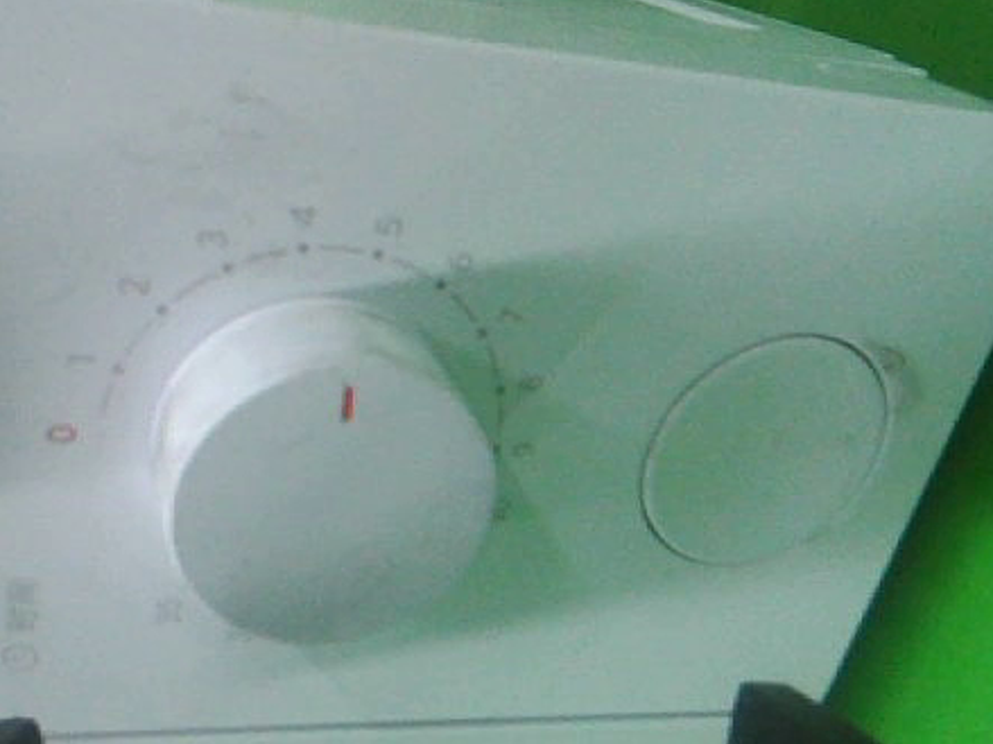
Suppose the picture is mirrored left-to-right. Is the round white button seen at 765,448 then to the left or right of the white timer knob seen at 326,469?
left
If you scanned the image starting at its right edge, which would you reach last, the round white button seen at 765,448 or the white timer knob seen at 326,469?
the white timer knob
